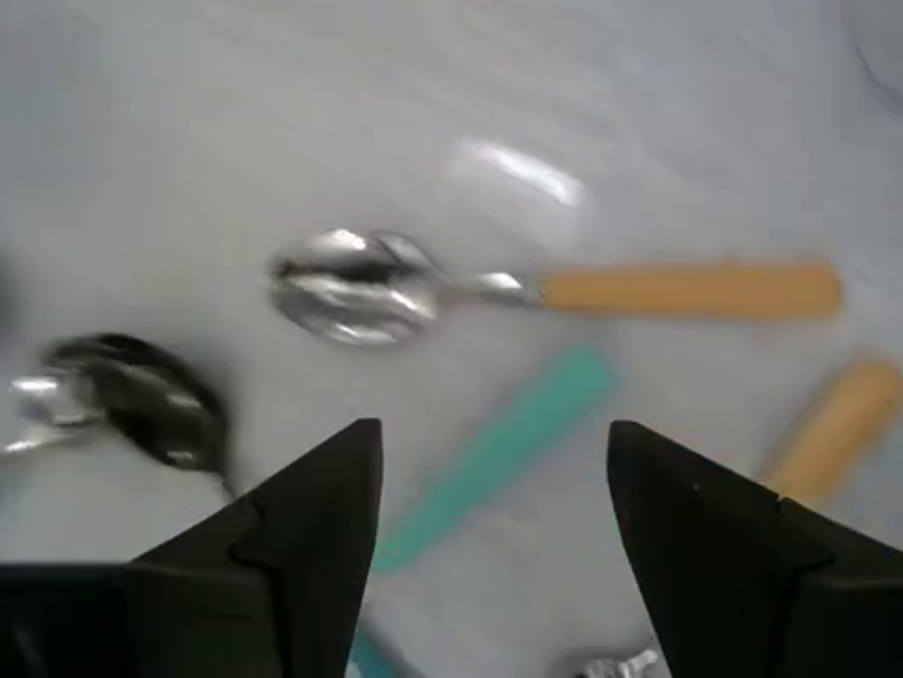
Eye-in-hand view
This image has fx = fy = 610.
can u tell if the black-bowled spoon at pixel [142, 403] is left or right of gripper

left

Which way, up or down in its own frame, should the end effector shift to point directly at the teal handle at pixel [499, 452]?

down

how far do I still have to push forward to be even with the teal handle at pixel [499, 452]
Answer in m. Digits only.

0.099

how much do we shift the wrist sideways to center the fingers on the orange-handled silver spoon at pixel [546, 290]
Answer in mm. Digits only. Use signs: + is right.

+27

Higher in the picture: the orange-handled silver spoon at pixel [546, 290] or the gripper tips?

The orange-handled silver spoon at pixel [546, 290]

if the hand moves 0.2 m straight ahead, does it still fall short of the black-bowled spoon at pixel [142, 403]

No

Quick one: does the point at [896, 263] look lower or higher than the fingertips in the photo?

Higher

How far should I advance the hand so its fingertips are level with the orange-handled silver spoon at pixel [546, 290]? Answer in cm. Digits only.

11.9

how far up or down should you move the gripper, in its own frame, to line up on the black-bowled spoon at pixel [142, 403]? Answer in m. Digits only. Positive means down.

+0.055

